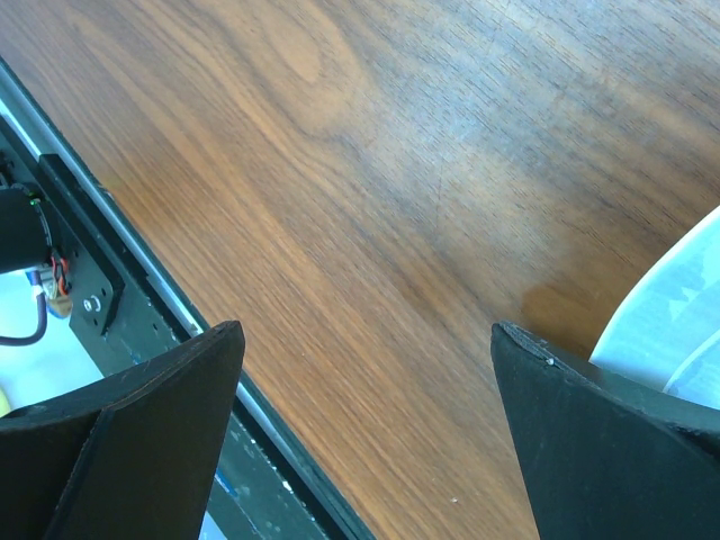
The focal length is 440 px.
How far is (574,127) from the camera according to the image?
0.137 meters

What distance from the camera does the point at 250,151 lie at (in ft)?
0.720

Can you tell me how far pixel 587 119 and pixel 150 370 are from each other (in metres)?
0.140

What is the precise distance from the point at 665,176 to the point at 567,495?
9.4 cm

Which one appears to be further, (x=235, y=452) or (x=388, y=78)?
(x=235, y=452)

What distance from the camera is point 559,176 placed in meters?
0.143

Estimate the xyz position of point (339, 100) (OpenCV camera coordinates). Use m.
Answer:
(-0.012, -0.073, 0.182)

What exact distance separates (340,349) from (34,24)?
31.0 cm

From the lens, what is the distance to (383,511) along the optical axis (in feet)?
0.792

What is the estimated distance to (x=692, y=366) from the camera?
0.328 ft

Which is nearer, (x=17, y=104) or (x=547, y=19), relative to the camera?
(x=547, y=19)

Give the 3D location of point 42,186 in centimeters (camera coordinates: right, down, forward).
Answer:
(-25.4, -7.1, 34.0)

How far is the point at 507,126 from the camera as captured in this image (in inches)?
5.83

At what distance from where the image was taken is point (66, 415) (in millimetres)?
70

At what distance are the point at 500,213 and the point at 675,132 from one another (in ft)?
0.183

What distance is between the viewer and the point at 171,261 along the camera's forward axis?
0.946 feet

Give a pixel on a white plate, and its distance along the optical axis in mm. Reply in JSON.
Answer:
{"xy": [669, 326], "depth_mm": 100}
